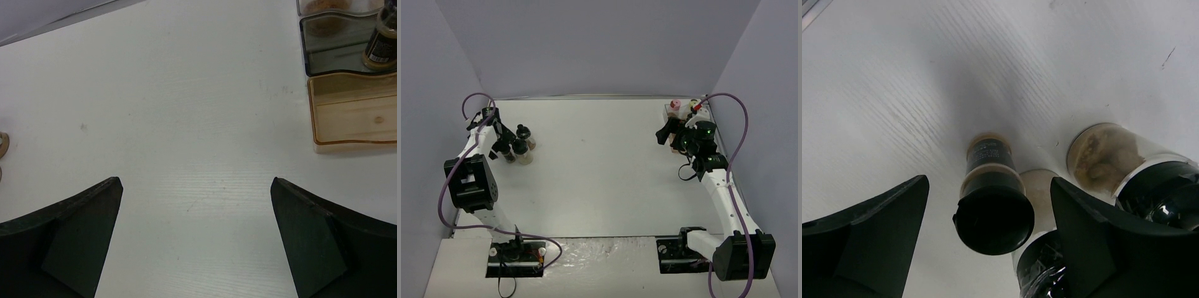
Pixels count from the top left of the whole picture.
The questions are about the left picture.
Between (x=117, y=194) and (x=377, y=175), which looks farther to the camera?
(x=377, y=175)

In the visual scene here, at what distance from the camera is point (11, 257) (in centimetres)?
6.2

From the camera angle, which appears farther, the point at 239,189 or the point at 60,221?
the point at 239,189

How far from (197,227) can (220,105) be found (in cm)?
18.3

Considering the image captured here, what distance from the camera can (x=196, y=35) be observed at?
431mm

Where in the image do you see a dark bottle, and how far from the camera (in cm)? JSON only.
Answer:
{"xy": [381, 37], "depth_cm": 26.3}

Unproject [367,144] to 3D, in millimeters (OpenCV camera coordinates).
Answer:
(180, -4, 267)

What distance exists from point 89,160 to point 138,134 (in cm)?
11.0

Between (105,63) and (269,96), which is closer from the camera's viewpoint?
(269,96)

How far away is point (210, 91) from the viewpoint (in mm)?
397

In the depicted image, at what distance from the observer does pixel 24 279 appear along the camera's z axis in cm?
6.7

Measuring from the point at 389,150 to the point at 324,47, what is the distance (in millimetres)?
157

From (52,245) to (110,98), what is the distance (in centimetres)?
42.7

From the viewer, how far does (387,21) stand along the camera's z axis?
241mm

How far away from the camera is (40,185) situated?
1.594 ft

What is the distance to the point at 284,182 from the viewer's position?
12.9 cm

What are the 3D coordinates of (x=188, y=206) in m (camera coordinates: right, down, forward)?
(-0.014, 0.084, 0.367)

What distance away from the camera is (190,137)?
0.39m
